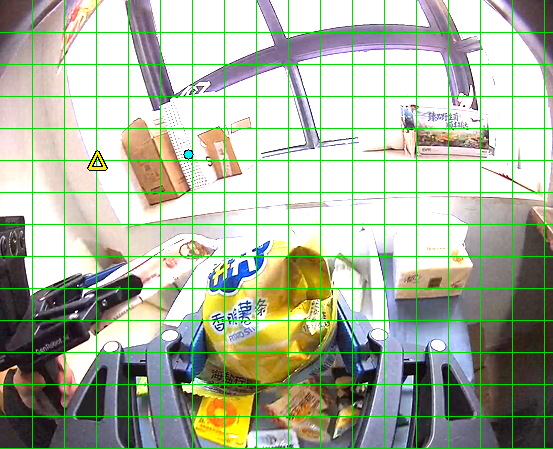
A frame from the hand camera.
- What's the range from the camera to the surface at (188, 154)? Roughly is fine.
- 75 centimeters, roughly.
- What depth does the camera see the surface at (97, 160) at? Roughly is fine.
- The surface at (97, 160) sits about 63 centimeters away.
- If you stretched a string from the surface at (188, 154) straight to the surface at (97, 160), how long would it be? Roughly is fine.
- Close to 43 centimeters.
